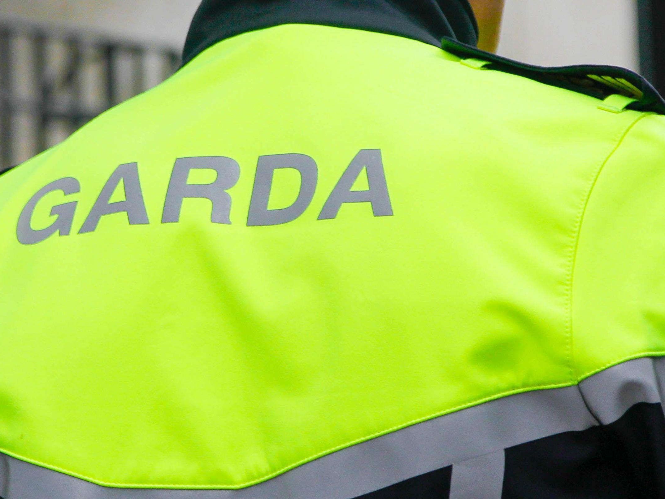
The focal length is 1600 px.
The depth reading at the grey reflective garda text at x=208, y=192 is 97 cm.
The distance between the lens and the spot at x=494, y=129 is 93 cm.
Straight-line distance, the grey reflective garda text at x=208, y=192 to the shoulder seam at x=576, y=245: 23 cm.
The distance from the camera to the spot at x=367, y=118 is 95 cm.
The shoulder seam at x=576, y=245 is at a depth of 89 cm.
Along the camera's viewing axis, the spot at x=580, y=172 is 91 cm out.
